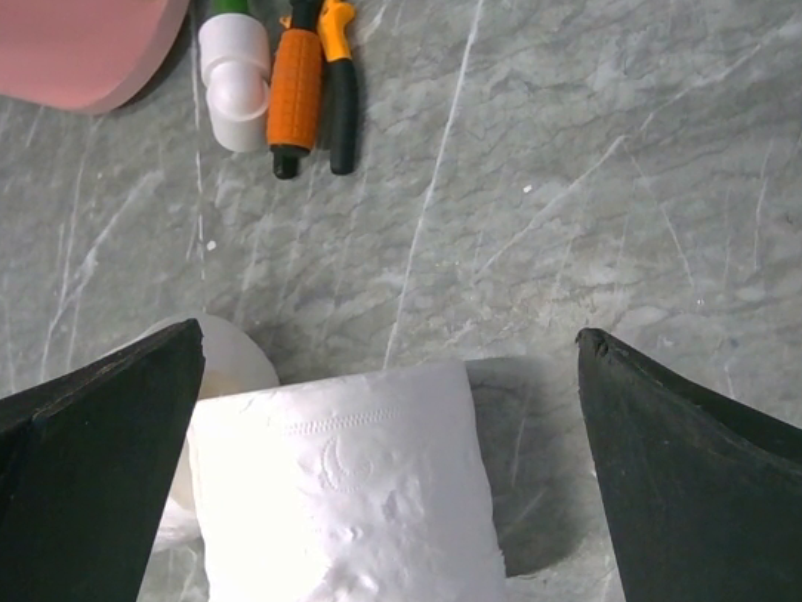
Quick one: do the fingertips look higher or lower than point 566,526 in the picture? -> Higher.
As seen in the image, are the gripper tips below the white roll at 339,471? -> No.
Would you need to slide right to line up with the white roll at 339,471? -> No.
